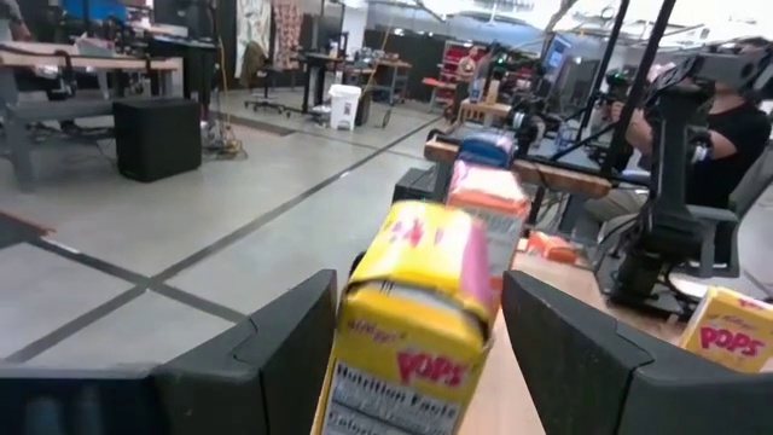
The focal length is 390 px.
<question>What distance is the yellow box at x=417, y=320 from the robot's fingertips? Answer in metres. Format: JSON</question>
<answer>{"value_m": 0.022}</answer>
